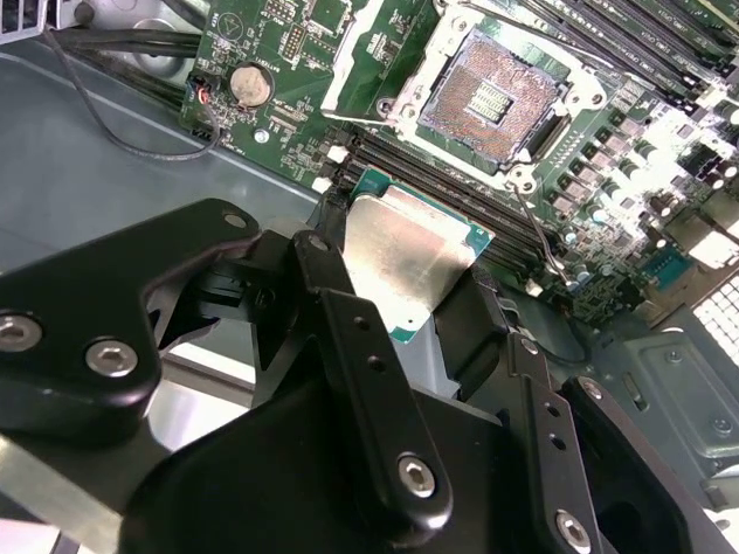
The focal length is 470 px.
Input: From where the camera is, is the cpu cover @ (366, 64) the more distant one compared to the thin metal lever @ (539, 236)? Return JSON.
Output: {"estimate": false}
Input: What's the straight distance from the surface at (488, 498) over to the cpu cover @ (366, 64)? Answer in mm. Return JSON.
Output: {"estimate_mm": 212}
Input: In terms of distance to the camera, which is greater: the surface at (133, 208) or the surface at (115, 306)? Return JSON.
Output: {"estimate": "surface at (133, 208)"}
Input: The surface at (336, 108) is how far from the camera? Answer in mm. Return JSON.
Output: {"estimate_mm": 244}
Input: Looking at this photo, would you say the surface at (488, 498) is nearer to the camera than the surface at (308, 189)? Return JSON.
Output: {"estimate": true}
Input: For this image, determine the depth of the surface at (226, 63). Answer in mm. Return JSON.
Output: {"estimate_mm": 233}
